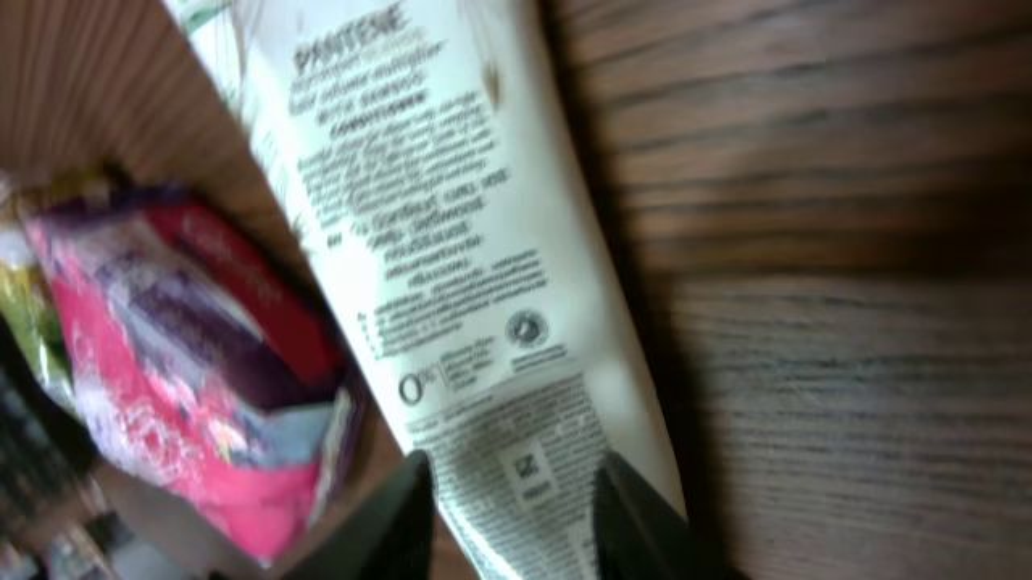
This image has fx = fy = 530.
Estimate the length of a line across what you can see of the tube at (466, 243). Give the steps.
Actual size ≈ 5.4 cm
Endpoints: (335, 312), (582, 183)
Size in the image = √((582 - 335)² + (312 - 183)²) = 279 px
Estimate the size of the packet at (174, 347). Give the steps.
Actual size ≈ 15.6 cm
Endpoints: (42, 206), (320, 504)
Size in the image = √((320 - 42)² + (504 - 206)²) = 408 px
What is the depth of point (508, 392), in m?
0.10
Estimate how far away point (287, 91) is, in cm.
9.4
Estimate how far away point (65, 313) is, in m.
0.19
